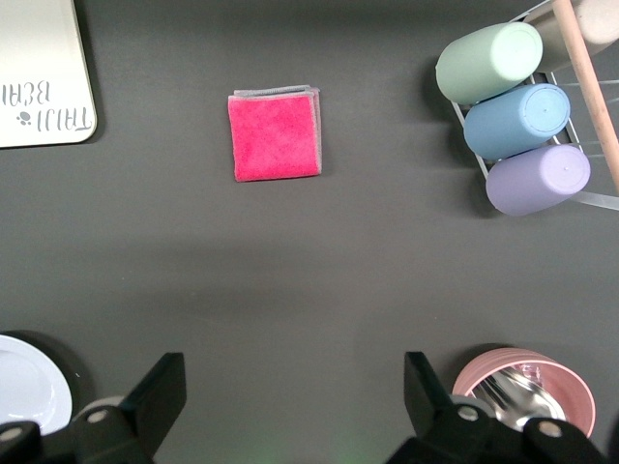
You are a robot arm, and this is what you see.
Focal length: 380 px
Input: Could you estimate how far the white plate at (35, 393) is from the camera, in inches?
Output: 24.3 in.
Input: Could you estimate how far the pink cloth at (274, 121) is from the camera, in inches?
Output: 20.0 in.
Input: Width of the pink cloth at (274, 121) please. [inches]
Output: 4.7 in.
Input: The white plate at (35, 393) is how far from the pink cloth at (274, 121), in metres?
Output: 0.596 m.
